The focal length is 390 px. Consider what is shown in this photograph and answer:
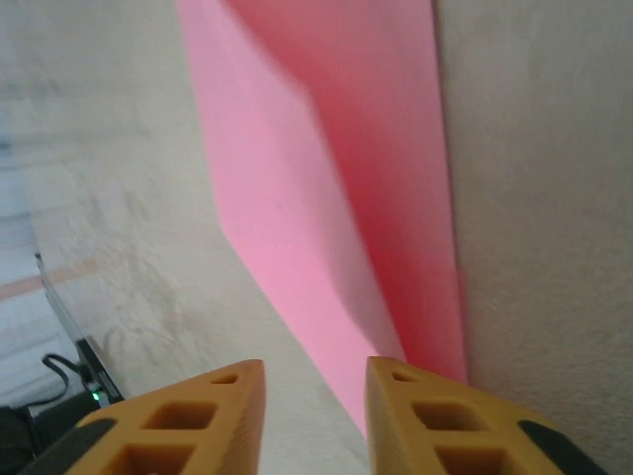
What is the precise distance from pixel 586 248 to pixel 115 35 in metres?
0.204

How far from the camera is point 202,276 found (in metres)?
0.183

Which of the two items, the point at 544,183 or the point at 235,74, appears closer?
the point at 544,183

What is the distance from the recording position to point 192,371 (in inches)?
9.05

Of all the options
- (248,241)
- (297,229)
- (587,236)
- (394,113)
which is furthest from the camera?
(248,241)

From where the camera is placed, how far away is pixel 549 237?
0.232 ft

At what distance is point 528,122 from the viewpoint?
6.8 cm

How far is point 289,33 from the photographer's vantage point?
102mm

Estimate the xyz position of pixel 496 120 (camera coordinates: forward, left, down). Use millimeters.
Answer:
(72, -34, -21)

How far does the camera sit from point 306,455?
0.522 feet

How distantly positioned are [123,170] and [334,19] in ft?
0.569

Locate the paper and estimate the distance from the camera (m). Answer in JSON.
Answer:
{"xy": [326, 198], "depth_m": 0.109}

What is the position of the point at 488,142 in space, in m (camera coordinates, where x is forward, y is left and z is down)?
(0.074, -0.033, -0.018)

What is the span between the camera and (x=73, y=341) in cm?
54.9

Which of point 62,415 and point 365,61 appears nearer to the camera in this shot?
point 365,61

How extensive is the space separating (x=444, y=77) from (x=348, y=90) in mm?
25

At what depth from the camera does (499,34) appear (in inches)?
2.66

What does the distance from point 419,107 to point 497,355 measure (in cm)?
5.6
